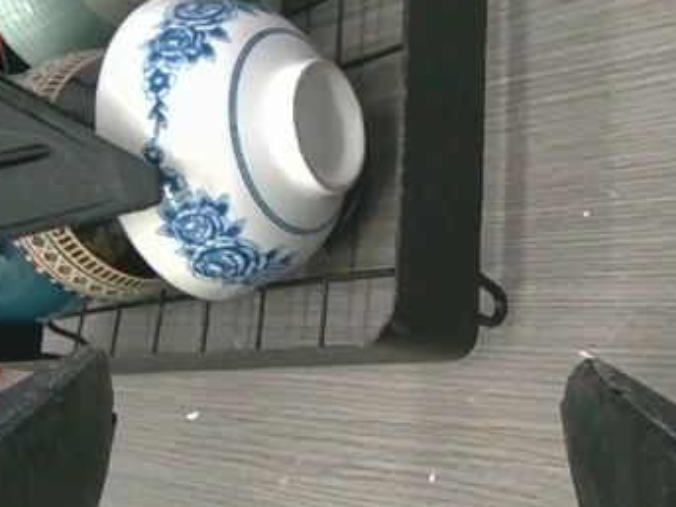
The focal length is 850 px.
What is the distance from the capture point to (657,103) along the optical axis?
0.286m

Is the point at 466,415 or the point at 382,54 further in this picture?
the point at 382,54

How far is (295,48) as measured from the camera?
0.306 m

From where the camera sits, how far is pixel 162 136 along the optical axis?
10.96 inches

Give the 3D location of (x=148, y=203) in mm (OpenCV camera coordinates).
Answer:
(-58, -15, 265)

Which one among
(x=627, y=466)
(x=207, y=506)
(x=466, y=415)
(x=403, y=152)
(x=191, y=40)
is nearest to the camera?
(x=627, y=466)

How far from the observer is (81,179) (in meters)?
0.259

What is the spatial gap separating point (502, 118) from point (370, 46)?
8.3 cm

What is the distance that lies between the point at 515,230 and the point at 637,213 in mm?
46

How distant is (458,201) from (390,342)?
55mm

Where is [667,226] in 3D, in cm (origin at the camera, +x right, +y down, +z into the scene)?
(10.8, -0.9, 27.6)

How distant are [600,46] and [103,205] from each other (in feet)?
0.596

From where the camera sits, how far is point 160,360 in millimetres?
423

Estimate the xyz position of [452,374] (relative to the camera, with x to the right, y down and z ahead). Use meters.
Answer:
(0.044, 0.046, 0.320)

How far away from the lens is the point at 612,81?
0.299 meters

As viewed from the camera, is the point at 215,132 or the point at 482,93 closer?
the point at 215,132

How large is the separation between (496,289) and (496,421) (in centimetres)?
4.7

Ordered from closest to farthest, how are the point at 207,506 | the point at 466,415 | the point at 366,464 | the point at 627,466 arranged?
the point at 627,466 → the point at 466,415 → the point at 366,464 → the point at 207,506

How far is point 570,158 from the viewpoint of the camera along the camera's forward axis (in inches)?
11.98

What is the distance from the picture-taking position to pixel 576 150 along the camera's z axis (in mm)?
303

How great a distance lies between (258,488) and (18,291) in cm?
13.8

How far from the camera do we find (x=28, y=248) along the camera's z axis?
0.344 m

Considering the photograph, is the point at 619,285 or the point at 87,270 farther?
the point at 87,270
